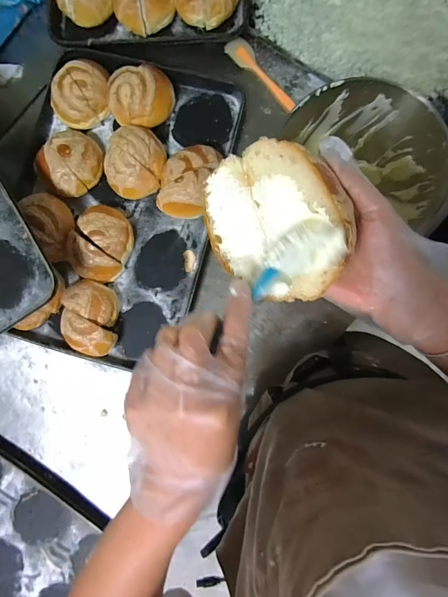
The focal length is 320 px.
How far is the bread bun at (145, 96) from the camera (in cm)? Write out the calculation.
Edge pixels: (108, 96), (175, 96)
Real span ≈ 13.3 cm
Span in the image = 175 - 108 = 67 px
Depth = focal length · real span / span in the image = 320 · 13.3 / 67 = 63.5 cm
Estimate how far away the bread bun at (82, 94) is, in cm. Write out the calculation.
Edge pixels: (79, 59), (79, 130)
Real span ≈ 14.1 cm
Span in the image = 130 - 59 = 71 px
Depth = focal length · real span / span in the image = 320 · 14.1 / 71 = 63.5 cm
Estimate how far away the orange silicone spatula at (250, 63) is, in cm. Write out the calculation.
Edge pixels: (230, 41), (295, 106)
Real span ≈ 18.5 cm
Span in the image = √((295 - 230)² + (106 - 41)²) = 92 px
Depth = focal length · real span / span in the image = 320 · 18.5 / 92 = 64.3 cm
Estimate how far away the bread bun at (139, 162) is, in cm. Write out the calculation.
Edge pixels: (134, 126), (134, 200)
Real span ≈ 14.5 cm
Span in the image = 200 - 126 = 74 px
Depth = focal length · real span / span in the image = 320 · 14.5 / 74 = 62.7 cm
